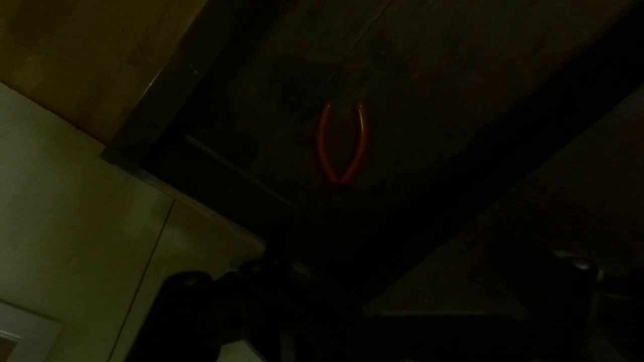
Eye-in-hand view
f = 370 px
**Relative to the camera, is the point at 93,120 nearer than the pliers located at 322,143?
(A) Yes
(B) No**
B

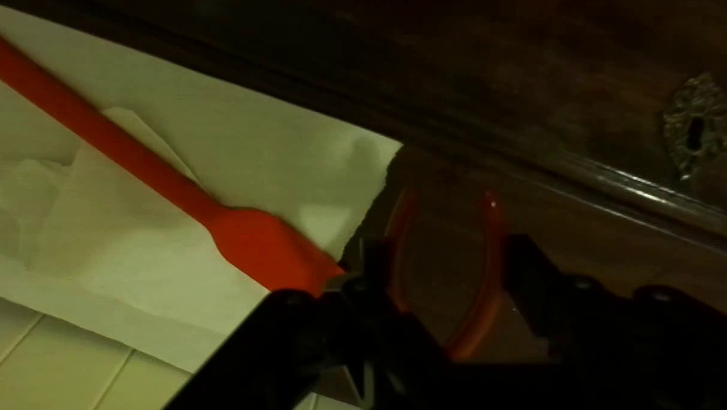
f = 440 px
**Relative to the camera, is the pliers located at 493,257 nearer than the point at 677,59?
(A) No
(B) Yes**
B

